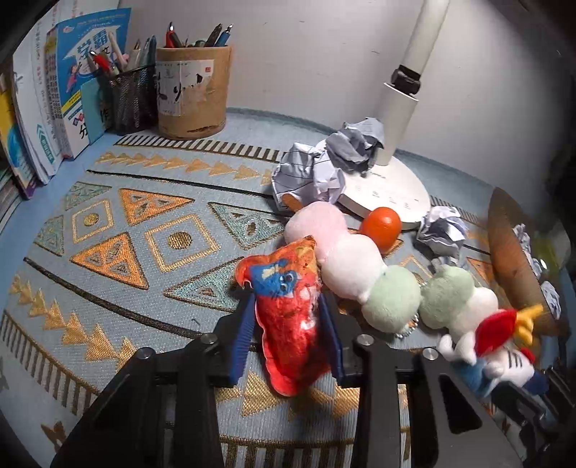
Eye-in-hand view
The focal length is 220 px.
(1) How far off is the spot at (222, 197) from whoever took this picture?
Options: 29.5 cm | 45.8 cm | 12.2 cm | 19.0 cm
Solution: 19.0 cm
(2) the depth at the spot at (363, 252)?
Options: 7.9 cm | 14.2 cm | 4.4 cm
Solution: 14.2 cm
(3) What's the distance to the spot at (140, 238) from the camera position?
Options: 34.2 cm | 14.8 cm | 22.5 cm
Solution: 14.8 cm
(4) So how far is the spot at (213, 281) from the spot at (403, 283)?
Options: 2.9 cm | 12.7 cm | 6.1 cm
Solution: 12.7 cm
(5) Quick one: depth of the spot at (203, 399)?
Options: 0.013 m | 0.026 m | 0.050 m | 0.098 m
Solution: 0.050 m
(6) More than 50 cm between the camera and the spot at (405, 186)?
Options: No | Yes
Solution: No
